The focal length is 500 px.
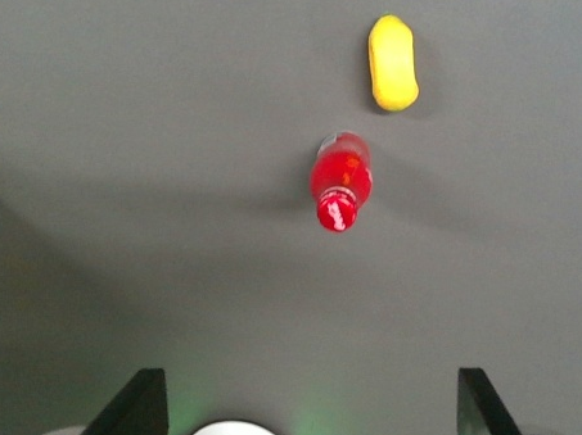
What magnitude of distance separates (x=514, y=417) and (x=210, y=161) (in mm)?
483

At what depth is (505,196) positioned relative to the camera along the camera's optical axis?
507 mm

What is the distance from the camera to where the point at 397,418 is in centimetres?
61.4

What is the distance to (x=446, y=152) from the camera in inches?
19.63

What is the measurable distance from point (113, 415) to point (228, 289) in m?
0.460

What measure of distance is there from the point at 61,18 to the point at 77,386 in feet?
1.419

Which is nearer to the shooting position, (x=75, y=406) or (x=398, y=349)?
(x=398, y=349)

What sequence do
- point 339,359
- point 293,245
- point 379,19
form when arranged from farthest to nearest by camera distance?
point 339,359
point 293,245
point 379,19

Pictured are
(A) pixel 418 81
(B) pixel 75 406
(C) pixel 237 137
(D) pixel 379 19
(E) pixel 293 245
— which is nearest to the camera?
(D) pixel 379 19

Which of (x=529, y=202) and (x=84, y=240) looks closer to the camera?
(x=529, y=202)

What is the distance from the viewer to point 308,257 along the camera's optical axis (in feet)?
1.816

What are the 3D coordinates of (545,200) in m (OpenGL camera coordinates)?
(0.271, 0.018, -0.504)

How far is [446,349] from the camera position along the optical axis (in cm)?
57.5

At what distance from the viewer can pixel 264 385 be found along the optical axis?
61.6 cm

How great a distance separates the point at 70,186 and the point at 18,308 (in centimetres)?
17.3

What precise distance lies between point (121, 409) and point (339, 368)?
0.506 meters

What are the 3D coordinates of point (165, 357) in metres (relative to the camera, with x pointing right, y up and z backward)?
(-0.151, -0.169, -0.616)

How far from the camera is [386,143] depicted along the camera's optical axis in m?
0.502

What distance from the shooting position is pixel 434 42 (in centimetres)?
46.5

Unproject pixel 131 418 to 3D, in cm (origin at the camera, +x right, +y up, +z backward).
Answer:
(-3.7, -4.8, -12.1)

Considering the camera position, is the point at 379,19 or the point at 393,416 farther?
the point at 393,416

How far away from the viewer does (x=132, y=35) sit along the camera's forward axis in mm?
495

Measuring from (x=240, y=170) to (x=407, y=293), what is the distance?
0.232m
